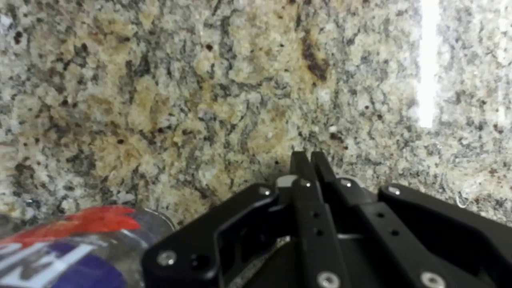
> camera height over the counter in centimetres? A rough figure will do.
17cm
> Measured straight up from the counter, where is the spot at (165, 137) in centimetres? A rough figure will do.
0cm
